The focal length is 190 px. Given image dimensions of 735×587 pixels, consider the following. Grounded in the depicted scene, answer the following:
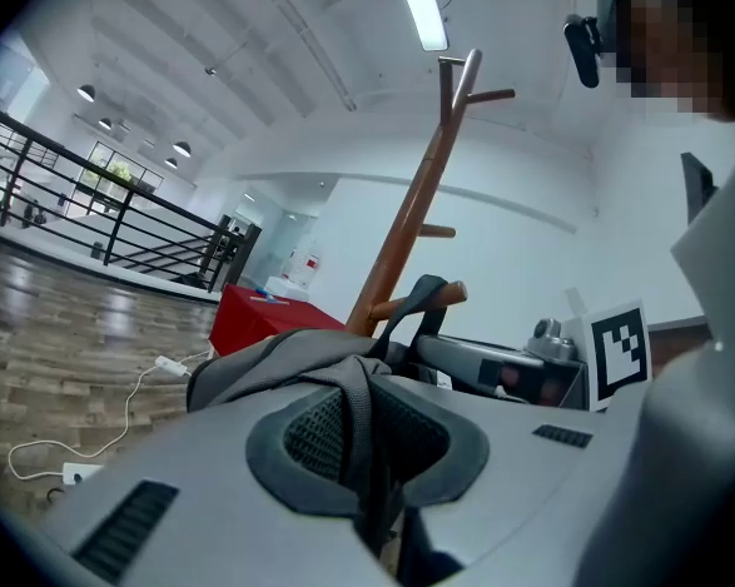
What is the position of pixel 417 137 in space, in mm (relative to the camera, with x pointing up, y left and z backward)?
(1665, -551, -1626)

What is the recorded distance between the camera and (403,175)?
5.223 feet

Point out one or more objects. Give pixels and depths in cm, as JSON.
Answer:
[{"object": "grey webbing strap", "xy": [354, 371], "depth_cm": 10.5}]

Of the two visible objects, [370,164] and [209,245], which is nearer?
[370,164]

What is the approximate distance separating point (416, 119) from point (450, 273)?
1896mm

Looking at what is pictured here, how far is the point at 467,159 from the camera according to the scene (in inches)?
54.09

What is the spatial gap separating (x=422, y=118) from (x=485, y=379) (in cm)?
264.3

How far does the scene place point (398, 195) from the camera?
1.62 meters

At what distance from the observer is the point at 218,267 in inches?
90.33

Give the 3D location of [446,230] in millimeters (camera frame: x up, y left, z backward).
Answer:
(86, -110, -245)

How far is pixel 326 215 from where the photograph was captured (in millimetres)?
1896

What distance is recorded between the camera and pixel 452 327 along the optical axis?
127.9 centimetres

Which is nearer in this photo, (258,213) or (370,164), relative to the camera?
(370,164)

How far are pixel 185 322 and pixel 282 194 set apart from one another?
333.2 cm

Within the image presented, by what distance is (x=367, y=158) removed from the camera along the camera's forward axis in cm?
180.6

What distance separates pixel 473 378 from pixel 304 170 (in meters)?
2.83

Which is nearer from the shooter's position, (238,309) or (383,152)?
(238,309)

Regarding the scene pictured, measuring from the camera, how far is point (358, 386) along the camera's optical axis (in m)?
0.10
